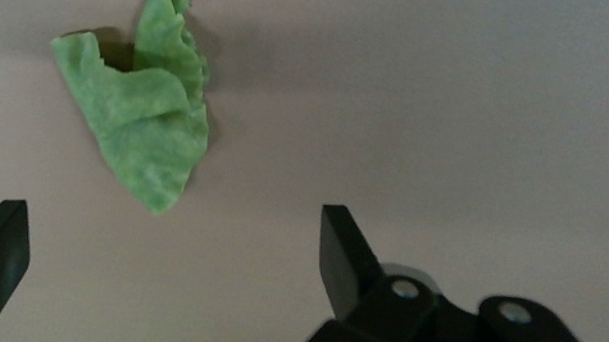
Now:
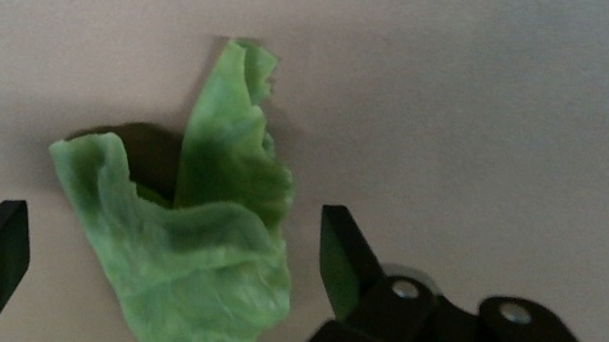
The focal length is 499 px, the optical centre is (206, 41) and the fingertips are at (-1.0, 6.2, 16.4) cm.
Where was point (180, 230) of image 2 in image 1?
[131, 88]
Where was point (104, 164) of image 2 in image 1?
[84, 50]
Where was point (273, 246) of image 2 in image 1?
[193, 103]
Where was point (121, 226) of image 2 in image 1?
[96, 89]
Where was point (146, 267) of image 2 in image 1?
[113, 114]
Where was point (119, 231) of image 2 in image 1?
[95, 93]
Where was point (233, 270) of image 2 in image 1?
[169, 120]
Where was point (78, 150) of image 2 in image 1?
[67, 42]
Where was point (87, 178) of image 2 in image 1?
[73, 59]
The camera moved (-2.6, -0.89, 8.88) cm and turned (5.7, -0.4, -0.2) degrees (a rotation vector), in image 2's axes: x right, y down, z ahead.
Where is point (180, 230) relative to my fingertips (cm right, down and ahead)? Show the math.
Match in image 1: (131, 88)
Lens distortion: small
With the camera's turn undone = (131, 88) rotated by (-5.7, 0.4, 0.2) degrees = (133, 138)
Disparity in y = 138 - 230 = -92 px
Pixels from centre = 138 - 41 = 97 px
Depth = (focal length * move down - pixels from centre * move ahead) / disparity = (499 * (-0.89) - 97 * 8.88) / (-92) = (-444.11 - 861.36) / (-92) = -1305.47 / (-92) = 14.2 cm
Right of the camera = (x - centre x) * depth / focal length = (180 - 206) * 14.2 / 499 = -0.7 cm
Down from the camera = (y - centre y) * depth / focal length = (230 - 41) * 14.2 / 499 = 5.4 cm
Offset = (right, down, depth) - fingertips = (-0.7, 5.4, 14.2) - (-1.0, 6.2, 16.4) = (0.3, -0.8, -2.2) cm
Between the fingers? maybe
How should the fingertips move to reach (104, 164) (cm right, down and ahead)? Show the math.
Match in image 1: (84, 50)
Lens distortion: small
With the camera's turn undone = (84, 50) rotated by (-5.7, 0.4, 0.2) degrees = (87, 99)
Disparity in y = 99 - 164 = -65 px
Pixels from centre = 99 - 41 = 58 px
Depth = (focal length * move down - pixels from centre * move ahead) / disparity = (499 * (-0.89) - 58 * 8.88) / (-65) = (-444.11 - 515.04) / (-65) = -959.15 / (-65) = 14.8 cm
Right of the camera = (x - centre x) * depth / focal length = (104 - 206) * 14.8 / 499 = -3.0 cm
Down from the camera = (y - centre y) * depth / focal length = (164 - 41) * 14.8 / 499 = 3.6 cm
Offset = (right, down, depth) - fingertips = (-3.0, 3.6, 14.8) - (-1.0, 6.2, 16.4) = (-2.0, -2.6, -1.6) cm
Between the fingers? no
